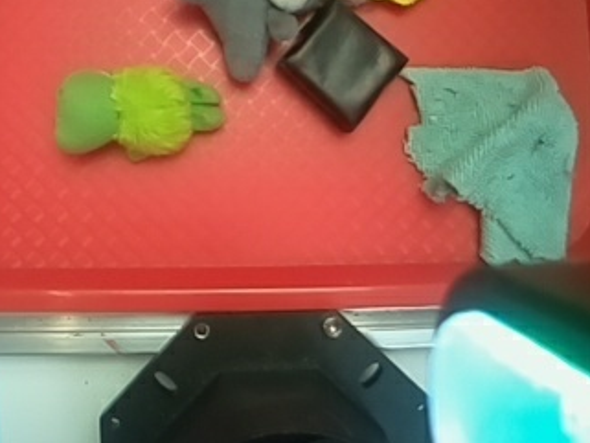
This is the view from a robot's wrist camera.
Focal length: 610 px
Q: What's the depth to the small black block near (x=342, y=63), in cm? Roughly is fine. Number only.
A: 28
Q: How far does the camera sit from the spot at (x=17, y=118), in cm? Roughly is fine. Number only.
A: 28
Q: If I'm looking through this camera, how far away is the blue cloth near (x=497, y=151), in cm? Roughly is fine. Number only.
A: 29
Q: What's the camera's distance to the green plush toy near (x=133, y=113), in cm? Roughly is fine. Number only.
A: 26
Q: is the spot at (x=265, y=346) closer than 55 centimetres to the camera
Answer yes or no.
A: Yes
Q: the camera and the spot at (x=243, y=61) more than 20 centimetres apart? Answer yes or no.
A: Yes
